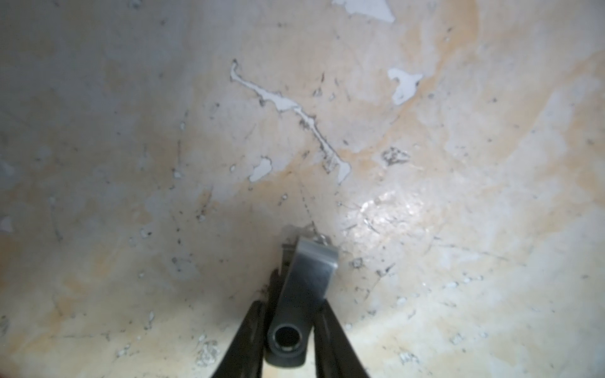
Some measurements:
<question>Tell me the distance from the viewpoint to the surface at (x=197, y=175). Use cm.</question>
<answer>Approximately 8 centimeters</answer>
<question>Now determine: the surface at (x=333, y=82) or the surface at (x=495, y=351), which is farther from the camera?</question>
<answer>The surface at (x=495, y=351)</answer>
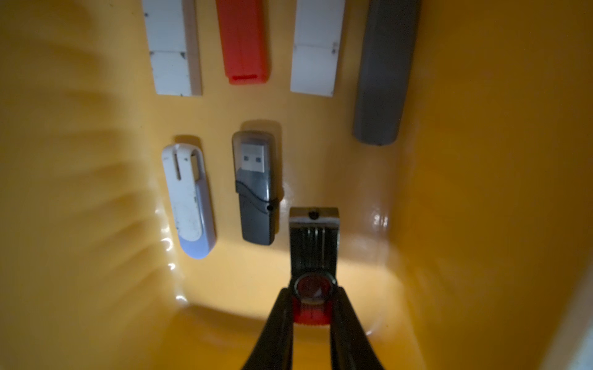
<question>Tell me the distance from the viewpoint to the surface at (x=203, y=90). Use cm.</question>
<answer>Approximately 9 centimeters</answer>
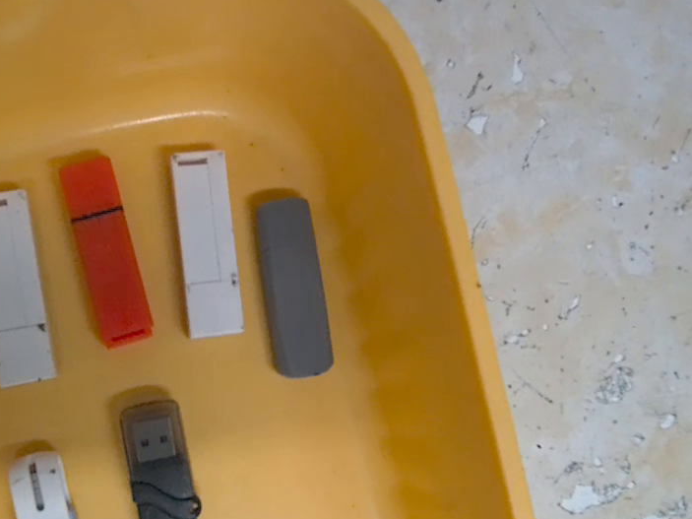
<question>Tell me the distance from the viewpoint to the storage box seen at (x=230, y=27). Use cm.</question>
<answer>Approximately 19 centimeters</answer>
